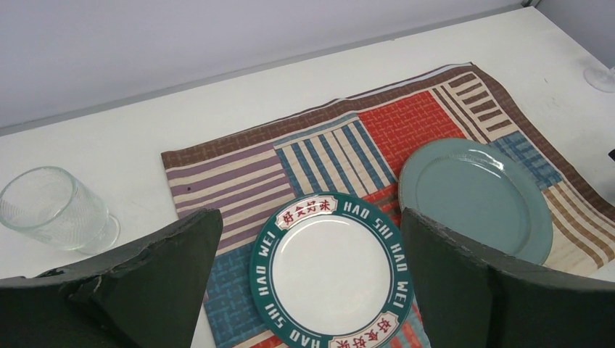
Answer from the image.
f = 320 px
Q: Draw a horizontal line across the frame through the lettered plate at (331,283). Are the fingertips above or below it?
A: In the frame, the fingertips are above the lettered plate at (331,283).
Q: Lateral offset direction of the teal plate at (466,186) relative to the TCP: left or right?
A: The teal plate at (466,186)? right.
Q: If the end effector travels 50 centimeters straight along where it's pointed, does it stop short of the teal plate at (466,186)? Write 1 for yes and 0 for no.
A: 0
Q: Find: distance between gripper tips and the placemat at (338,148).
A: It's 35.1 centimeters.
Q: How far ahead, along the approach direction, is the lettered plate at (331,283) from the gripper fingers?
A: Approx. 6.6 centimeters.
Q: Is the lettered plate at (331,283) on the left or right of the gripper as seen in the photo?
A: Right for the lettered plate at (331,283).
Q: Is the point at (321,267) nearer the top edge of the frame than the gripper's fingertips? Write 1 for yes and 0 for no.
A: 0.
